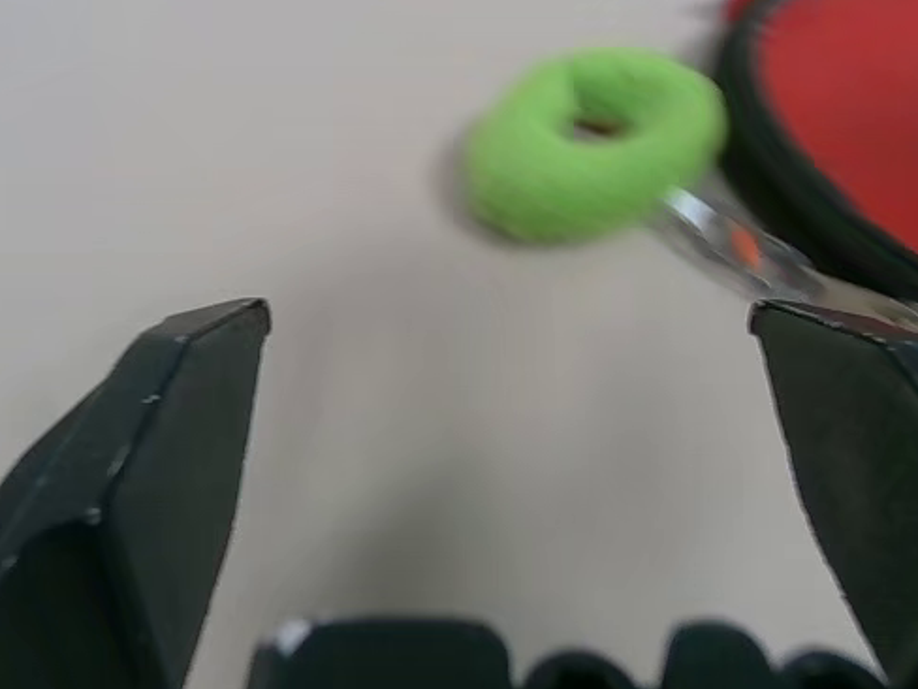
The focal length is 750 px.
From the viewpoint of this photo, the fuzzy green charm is 19 cm away.
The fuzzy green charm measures 7 cm across.
